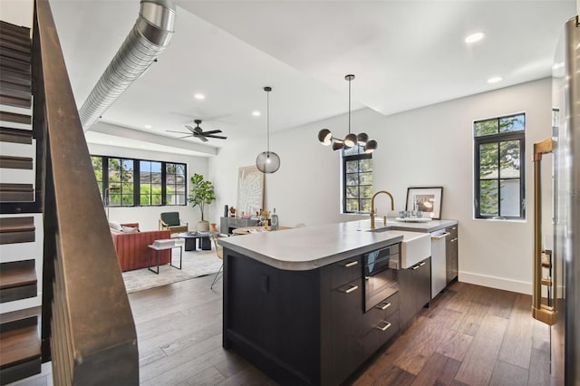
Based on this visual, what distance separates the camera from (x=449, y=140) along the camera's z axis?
13.4 ft

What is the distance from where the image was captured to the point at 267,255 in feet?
5.41

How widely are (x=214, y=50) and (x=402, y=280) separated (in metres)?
3.11

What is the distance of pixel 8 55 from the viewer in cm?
188

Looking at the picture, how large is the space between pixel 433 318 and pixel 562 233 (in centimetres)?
230

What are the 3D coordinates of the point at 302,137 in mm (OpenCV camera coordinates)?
(291, -1324, 6297)

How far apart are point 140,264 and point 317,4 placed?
15.6 ft

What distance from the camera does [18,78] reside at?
187cm

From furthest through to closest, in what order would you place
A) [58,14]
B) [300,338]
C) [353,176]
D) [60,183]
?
[353,176] → [58,14] → [300,338] → [60,183]

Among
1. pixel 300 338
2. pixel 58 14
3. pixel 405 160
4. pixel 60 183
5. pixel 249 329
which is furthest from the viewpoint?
pixel 405 160

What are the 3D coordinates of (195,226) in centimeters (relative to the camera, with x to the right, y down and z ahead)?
(-328, 115, 918)

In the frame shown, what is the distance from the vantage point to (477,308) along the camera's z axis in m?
3.04

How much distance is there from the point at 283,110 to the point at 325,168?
155cm

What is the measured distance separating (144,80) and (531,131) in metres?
5.31

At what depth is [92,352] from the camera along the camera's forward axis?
501 millimetres

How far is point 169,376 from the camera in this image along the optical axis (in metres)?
1.91

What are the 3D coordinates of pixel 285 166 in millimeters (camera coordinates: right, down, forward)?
(-125, -670, 6645)

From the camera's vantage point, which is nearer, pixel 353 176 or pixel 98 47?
pixel 98 47

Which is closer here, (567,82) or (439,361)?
(567,82)

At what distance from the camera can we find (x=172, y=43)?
286 cm

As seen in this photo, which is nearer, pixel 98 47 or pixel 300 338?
pixel 300 338

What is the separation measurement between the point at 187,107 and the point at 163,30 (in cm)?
307

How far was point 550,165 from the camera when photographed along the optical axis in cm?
314
